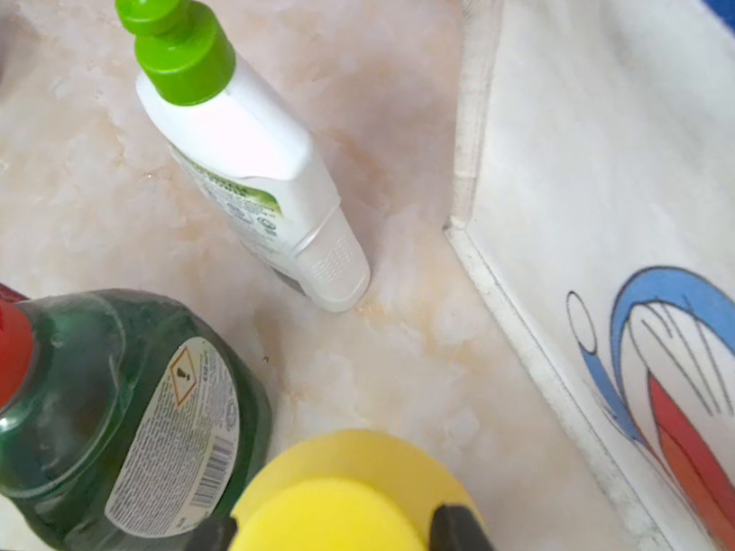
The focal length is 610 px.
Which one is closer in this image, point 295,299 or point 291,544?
point 291,544

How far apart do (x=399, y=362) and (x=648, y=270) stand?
0.177 meters

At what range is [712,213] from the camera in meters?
0.130

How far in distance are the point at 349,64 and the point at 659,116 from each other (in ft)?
0.995

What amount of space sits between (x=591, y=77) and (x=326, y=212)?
12.4 cm

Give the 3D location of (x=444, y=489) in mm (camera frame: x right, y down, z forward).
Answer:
(12, 31, 102)

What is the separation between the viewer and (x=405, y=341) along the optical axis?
337mm

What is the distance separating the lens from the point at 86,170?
1.332 ft

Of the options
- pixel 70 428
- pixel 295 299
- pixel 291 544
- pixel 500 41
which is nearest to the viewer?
pixel 291 544

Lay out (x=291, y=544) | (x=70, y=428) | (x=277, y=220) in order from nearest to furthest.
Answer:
1. (x=291, y=544)
2. (x=70, y=428)
3. (x=277, y=220)

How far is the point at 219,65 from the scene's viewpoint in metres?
0.197

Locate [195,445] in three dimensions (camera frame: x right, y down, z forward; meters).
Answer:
(-0.071, 0.062, 0.250)

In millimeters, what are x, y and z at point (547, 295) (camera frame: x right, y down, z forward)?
(77, 6, 270)

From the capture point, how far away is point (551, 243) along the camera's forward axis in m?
0.237

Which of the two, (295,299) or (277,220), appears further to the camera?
(295,299)

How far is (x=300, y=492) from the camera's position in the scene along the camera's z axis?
81 mm

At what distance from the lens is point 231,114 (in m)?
0.208

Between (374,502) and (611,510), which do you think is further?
(611,510)

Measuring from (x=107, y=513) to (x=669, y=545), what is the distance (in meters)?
0.232

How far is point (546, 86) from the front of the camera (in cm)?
18.6

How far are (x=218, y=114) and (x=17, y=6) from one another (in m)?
0.394

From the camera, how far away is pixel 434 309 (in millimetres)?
341

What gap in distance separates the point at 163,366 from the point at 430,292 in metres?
0.165
